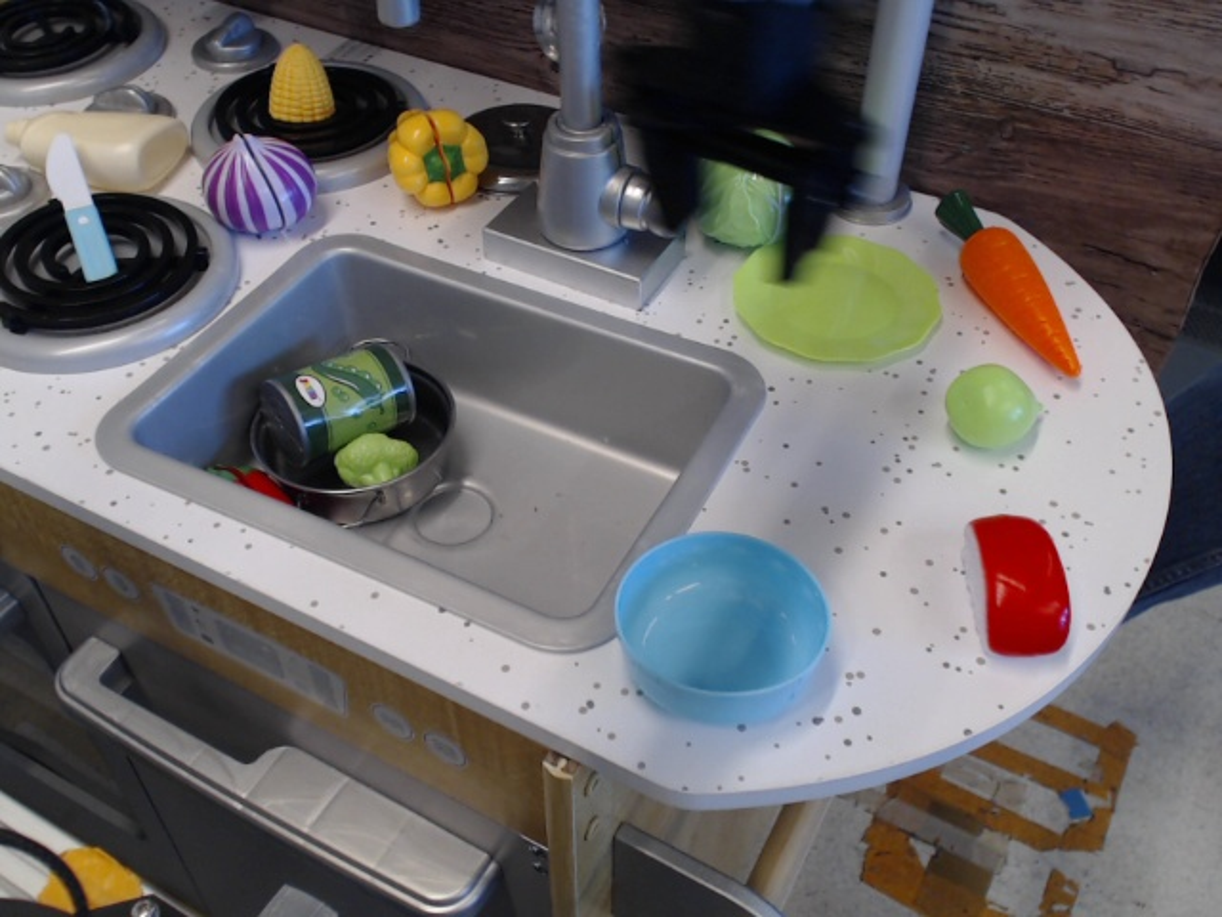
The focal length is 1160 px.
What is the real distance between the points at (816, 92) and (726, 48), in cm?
3.9
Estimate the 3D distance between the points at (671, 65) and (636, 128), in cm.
2.5
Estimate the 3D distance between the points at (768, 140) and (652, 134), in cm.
4.2
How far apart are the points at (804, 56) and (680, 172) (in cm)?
6.9
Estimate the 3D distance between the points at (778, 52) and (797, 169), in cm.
3.8
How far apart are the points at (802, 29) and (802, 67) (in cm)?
1.5
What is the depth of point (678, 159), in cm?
44.4
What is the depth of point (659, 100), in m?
0.423
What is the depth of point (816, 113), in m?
0.388
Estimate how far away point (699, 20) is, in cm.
37.5
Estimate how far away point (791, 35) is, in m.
0.387
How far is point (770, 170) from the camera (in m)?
0.409
